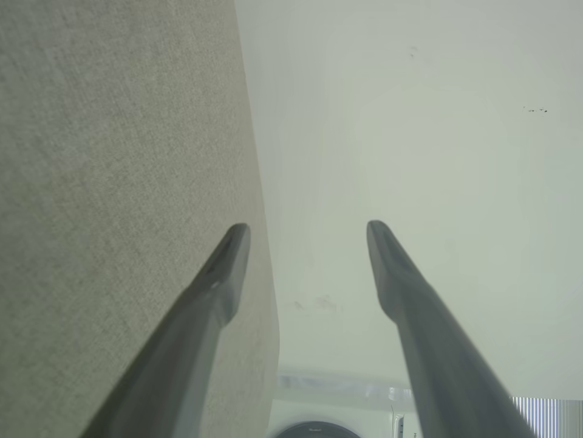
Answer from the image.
**Question:** I want to know how far the spot at (x=156, y=134) is from the camera. In centimeters, please. Round it.
**Answer:** 19 centimeters

**Question:** i need the depth for the spot at (x=578, y=346)
In centimeters, please. Round it.
**Answer:** 88 centimeters

**Question:** Is the spot at (x=569, y=125) more than 20 centimeters from where the picture was taken? (Y/N)
**Answer:** Y

**Question:** Ranking the spot at (x=564, y=342) and the spot at (x=412, y=152) by distance from the camera, which comes out farther?
**Answer:** the spot at (x=564, y=342)

**Question:** Between the spot at (x=582, y=246) and the spot at (x=569, y=125), what's the distance (centimeters)? Round it.
**Answer:** 34 centimeters

**Question:** What's the depth of the spot at (x=579, y=261) in this frame (centimeters)? Round it.
**Answer:** 69 centimeters

